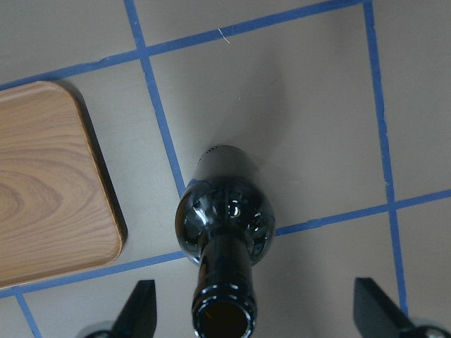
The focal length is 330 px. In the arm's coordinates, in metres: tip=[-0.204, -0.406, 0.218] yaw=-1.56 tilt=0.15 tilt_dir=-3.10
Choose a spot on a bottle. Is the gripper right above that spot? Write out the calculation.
Bottle: at (224, 217)
Spot straight below the gripper: (252, 286)
Gap right in the picture ≈ -0.014 m
Gap up in the picture ≈ 0.016 m
Picture right, in the arm's axes = (cos(yaw), sin(yaw)) = (cos(-1.56), sin(-1.56)) = (0.011, -1.000)
Picture up, in the arm's axes = (-sin(yaw), cos(yaw)) = (1.000, 0.011)
Move = gap right × picture right + gap up × picture up = -0.014 × (0.011, -1.000) + 0.016 × (1.000, 0.011) = (0.016, 0.014) m
Goal = tip + move = (-0.204, -0.406) + (0.016, 0.014) = (-0.188, -0.392) m
Distance to move = √(0.016² + 0.014²) = 0.021 m
Lined up (within 0.02 m)? 0.021 ≥ 0.02, so no
